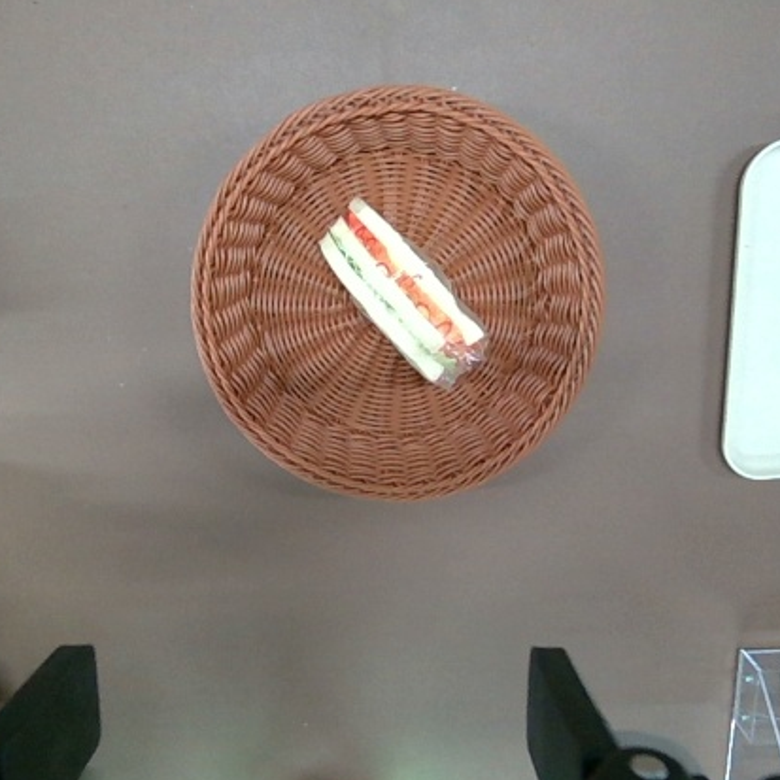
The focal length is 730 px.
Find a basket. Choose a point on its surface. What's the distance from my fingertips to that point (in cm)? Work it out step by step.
Where the fingertips would meet: pixel (319, 658), depth: about 16.3 cm
Basket: pixel (306, 376), depth: about 57.8 cm
Ahead = object depth - fingertip depth = 57.8 - 16.3 = 41.5 cm
Right of the fingertips: about -4.0 cm
Down from the fingertips: about -8.9 cm
Total distance = sqrt(ahead^2 + right^2 + down^2) = sqrt(41.5^2 + (-4.0)^2 + (-8.9)^2) = 42.6 cm
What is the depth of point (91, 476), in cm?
61.7
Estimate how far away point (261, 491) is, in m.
0.620
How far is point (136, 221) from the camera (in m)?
0.556
